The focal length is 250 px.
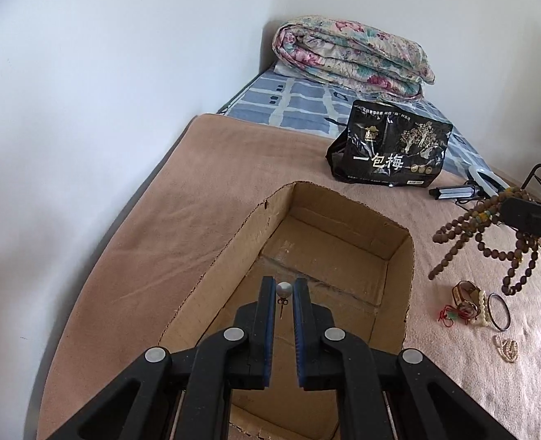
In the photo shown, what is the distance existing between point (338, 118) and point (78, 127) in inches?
25.55

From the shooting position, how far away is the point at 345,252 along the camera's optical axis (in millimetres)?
312

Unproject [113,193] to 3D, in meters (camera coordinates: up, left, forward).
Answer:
(0.036, 0.218, 0.302)

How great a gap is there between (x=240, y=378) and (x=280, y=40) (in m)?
1.102

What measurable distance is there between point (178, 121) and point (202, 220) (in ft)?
0.790

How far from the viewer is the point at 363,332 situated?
23.7 centimetres

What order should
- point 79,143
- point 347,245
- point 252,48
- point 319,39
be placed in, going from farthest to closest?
point 319,39, point 252,48, point 347,245, point 79,143

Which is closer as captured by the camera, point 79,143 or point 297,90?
point 79,143

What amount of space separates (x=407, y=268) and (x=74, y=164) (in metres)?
0.385

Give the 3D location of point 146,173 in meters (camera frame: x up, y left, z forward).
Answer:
(0.076, 0.205, 0.380)

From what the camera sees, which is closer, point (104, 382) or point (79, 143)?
point (104, 382)

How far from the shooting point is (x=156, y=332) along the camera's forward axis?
0.216m

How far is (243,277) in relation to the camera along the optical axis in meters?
0.271

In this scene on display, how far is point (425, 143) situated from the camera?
15.78 inches

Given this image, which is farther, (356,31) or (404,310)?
(356,31)

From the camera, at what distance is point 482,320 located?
0.240 meters

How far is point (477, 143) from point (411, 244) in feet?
6.154

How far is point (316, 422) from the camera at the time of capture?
0.170 meters

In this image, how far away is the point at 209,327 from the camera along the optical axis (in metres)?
0.227

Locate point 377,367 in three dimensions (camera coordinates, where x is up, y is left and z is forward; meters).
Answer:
(-0.045, -0.032, 0.063)

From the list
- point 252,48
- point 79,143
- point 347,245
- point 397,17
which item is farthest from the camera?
point 397,17

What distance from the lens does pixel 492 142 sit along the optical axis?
1.308m

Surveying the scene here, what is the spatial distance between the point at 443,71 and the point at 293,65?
1063 mm
